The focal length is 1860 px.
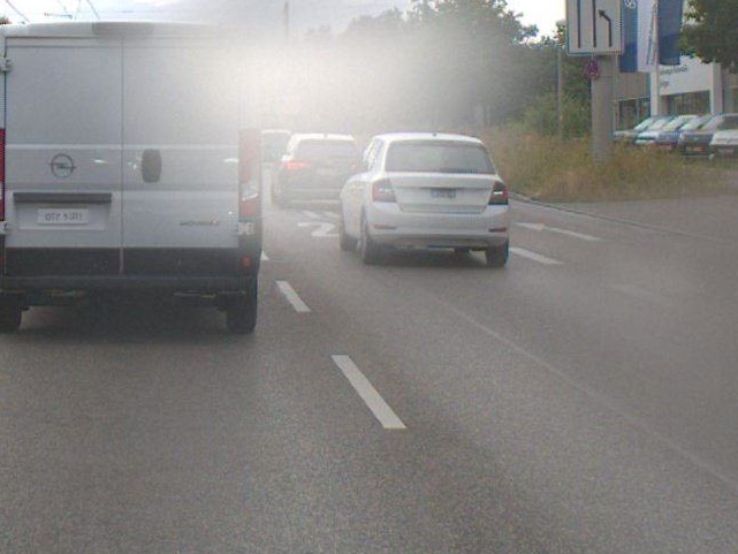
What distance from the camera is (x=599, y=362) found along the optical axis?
12.4 m

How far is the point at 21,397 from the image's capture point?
10.5m

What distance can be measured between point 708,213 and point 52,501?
2563cm

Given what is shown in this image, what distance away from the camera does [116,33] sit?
12.4 meters

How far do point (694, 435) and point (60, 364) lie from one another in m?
4.27

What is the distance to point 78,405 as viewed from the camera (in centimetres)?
1036

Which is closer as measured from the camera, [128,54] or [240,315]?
[128,54]

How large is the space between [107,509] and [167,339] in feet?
19.2

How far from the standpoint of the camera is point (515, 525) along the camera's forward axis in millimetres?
7471

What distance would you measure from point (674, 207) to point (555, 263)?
1381 cm

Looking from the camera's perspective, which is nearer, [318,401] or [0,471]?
[0,471]

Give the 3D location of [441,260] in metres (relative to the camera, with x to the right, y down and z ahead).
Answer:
(0.81, -0.18, 21.34)

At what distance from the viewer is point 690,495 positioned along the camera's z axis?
8.03 meters

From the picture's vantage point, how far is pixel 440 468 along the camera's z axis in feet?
28.2

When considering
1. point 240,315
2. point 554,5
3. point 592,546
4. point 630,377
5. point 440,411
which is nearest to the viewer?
point 592,546

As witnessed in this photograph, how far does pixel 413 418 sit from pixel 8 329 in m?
3.98

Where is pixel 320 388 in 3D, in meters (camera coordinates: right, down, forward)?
(-0.29, 0.62, 11.01)

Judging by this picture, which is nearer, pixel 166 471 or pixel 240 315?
pixel 166 471

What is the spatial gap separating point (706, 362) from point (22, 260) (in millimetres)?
4574

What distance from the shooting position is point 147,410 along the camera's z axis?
32.9 ft

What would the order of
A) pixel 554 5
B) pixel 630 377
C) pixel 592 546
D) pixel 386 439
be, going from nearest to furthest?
pixel 592 546
pixel 386 439
pixel 630 377
pixel 554 5

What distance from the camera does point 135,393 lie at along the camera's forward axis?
10740 mm

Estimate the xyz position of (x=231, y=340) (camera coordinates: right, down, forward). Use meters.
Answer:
(-0.98, 0.43, 13.28)
